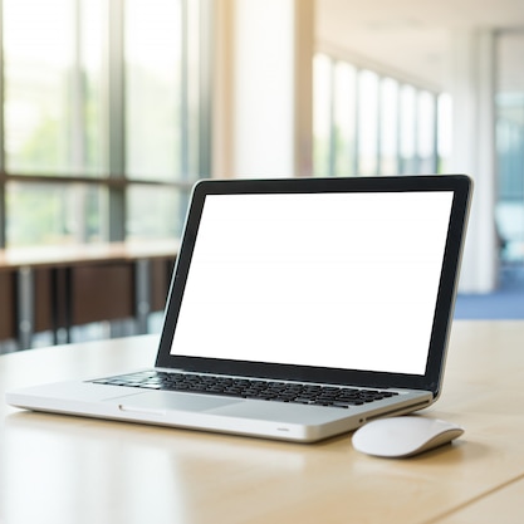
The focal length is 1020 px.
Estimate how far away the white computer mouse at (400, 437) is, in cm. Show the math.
Opposite edges: (352, 435), (461, 435)
Real size ≈ 9.1 cm
Apparent size = 461 − 352 = 109 px
Distance = focal length × real size ÷ apparent size = 1020 × 9.1 ÷ 109 = 85.2 cm
